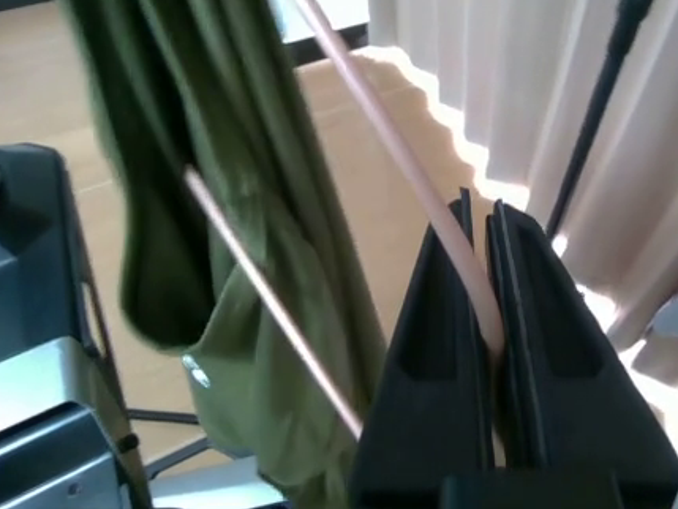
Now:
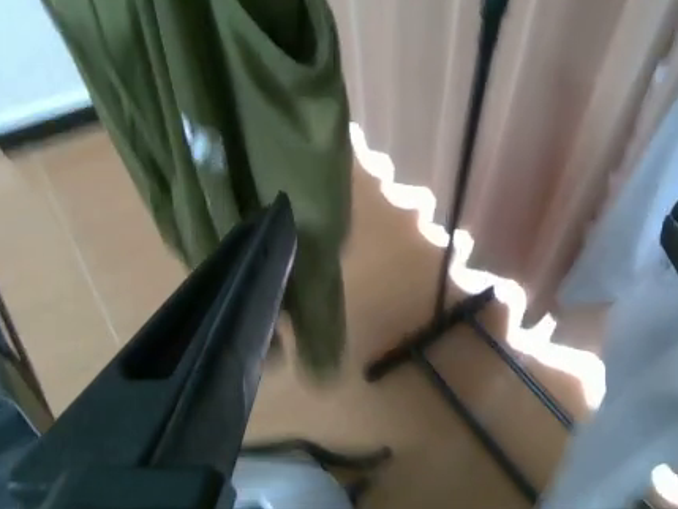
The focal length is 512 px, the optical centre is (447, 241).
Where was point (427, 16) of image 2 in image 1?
[547, 3]
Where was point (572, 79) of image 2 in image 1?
out of view
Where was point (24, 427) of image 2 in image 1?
[99, 434]
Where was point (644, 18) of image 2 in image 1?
out of view
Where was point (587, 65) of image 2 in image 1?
out of view
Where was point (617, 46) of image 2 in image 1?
out of view
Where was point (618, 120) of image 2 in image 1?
out of view
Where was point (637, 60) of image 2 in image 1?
out of view
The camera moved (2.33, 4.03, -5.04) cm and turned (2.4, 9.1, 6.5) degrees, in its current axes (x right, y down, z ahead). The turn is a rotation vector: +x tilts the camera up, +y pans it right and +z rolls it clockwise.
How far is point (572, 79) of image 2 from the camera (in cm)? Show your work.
In image 1: out of view, so can't triangulate
Depth ≈ 76.0 cm
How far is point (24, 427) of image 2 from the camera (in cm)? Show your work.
In image 1: (99, 434)
Lens distortion: too large to triangulate
Depth ≈ 32.0 cm
